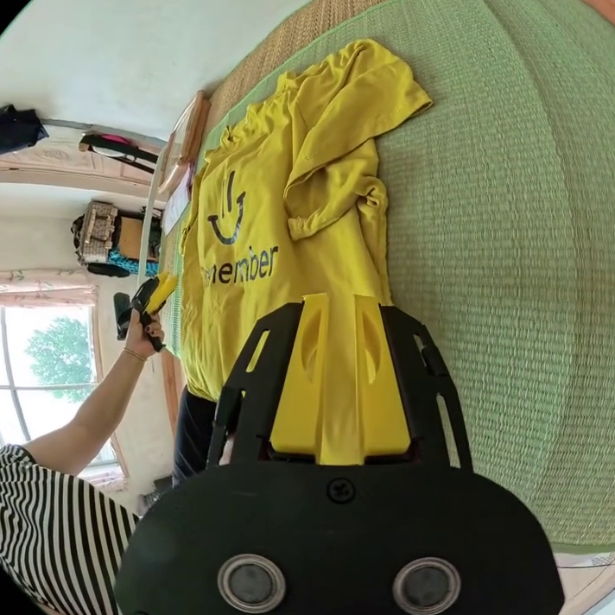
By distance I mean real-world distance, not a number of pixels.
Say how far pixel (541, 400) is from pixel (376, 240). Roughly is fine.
23cm

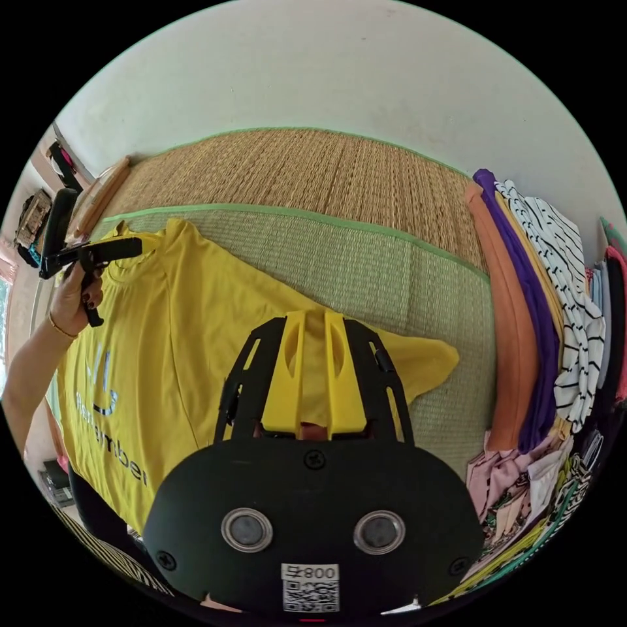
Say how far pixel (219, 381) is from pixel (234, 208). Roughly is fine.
28cm

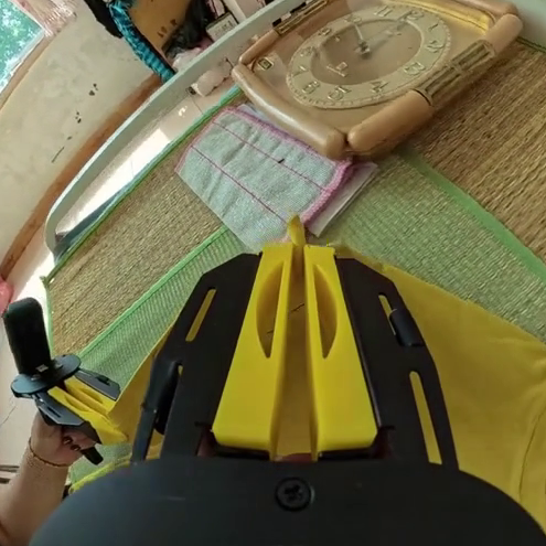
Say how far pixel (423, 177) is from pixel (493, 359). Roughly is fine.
28cm

